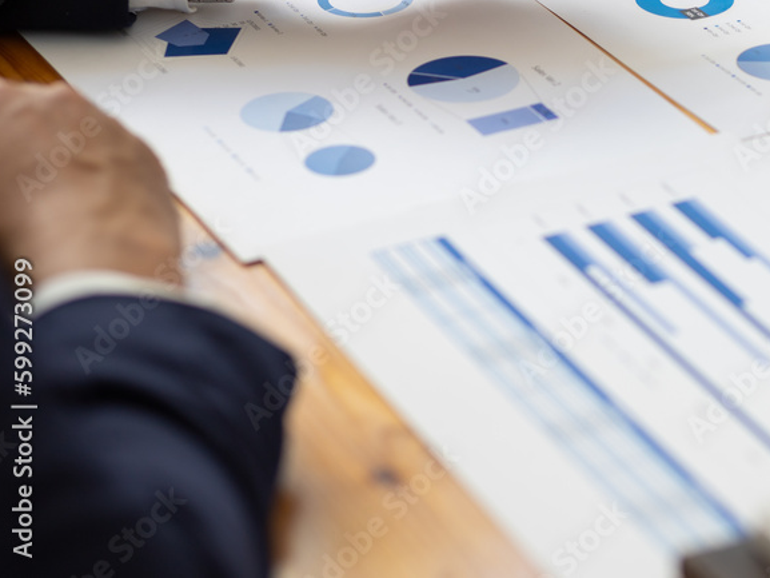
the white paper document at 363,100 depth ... 79.6 centimetres
